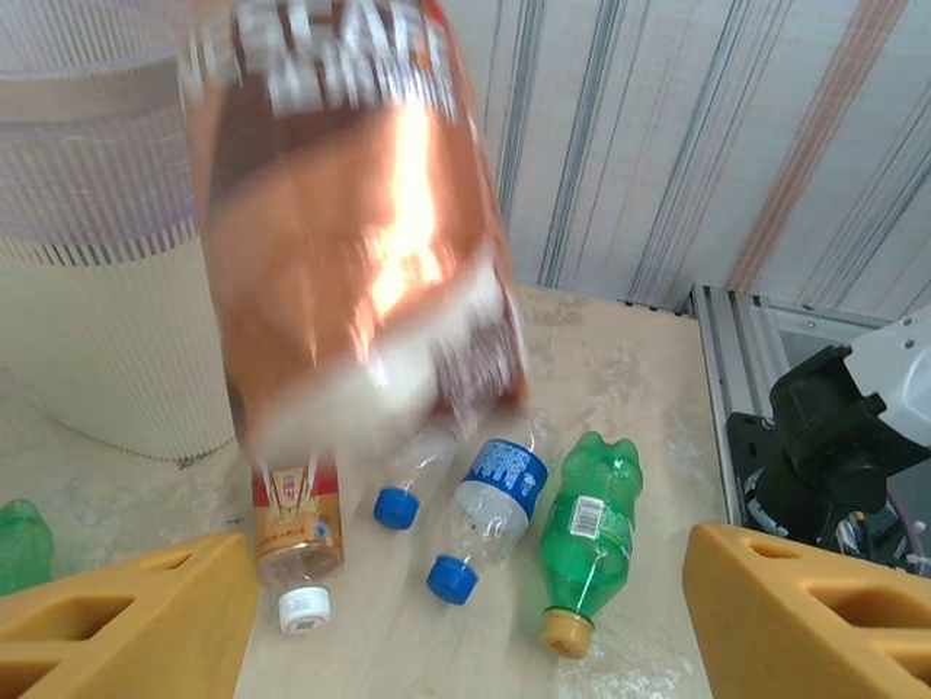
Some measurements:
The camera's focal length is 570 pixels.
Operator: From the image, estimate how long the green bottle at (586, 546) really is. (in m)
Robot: 0.153 m
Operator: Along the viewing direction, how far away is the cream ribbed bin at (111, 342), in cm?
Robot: 35.3 cm
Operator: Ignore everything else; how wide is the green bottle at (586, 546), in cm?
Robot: 5.8 cm
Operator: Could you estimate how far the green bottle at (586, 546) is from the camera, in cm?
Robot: 36.7 cm
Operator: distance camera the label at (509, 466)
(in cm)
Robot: 40.9 cm
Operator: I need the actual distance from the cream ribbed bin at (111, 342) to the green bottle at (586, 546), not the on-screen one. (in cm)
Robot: 33.0 cm
